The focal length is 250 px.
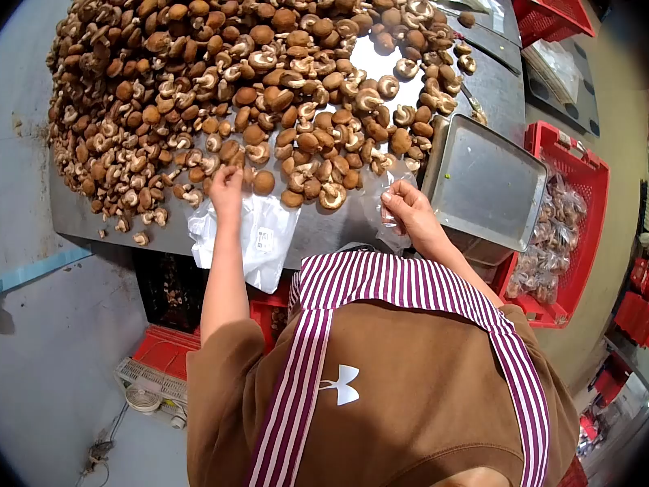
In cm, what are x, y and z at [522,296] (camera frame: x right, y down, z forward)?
(72.6, 19.2, 68.0)

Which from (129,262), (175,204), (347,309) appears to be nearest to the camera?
(347,309)

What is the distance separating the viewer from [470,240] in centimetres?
53.7

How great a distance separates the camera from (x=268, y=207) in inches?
22.57

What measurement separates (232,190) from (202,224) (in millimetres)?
187

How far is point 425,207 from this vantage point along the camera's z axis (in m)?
0.372

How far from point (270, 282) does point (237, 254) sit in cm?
18.0

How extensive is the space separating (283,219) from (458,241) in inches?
17.04

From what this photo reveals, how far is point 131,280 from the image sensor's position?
121.1 centimetres

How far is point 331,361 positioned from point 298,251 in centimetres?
41.4

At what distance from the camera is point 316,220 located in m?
0.599

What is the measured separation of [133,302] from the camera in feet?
4.059

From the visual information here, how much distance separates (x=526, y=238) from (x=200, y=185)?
2.797ft

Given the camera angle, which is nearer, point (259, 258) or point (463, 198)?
point (463, 198)

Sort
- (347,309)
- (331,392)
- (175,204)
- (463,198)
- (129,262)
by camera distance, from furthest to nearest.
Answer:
(129,262), (175,204), (463,198), (347,309), (331,392)

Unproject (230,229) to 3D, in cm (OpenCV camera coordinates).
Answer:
(-17.3, -2.6, 43.5)

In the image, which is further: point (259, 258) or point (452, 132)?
point (259, 258)

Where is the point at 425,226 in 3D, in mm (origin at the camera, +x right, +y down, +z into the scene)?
(154, -26, 359)

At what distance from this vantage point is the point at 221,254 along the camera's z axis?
42.0 cm

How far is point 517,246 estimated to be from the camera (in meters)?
0.491

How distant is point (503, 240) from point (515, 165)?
18.3 centimetres

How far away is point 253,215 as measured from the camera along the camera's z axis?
0.582 meters

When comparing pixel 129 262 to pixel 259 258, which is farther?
pixel 129 262
